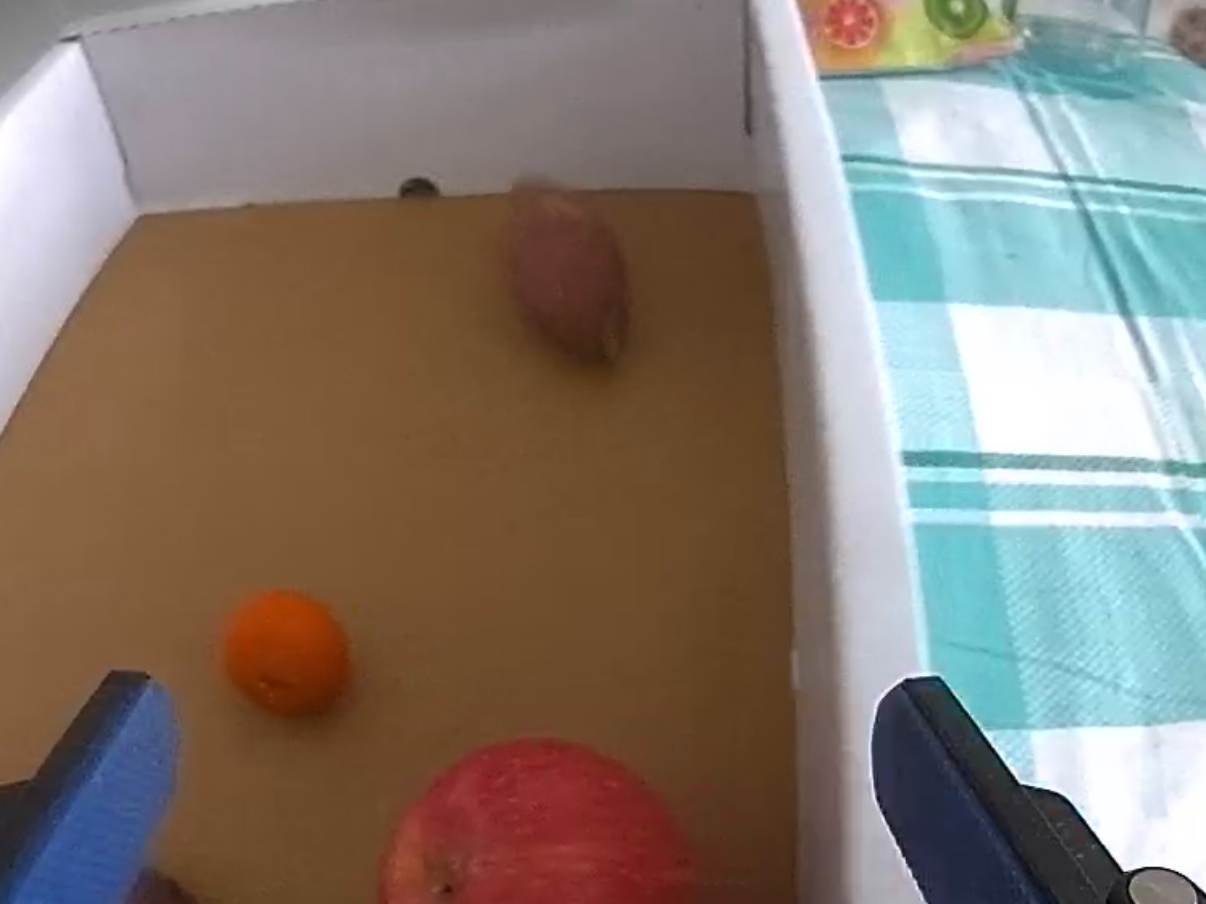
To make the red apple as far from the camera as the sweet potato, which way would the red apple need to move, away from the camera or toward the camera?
away from the camera

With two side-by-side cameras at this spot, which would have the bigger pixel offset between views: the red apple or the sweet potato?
the red apple

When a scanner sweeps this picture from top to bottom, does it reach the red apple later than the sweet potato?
yes

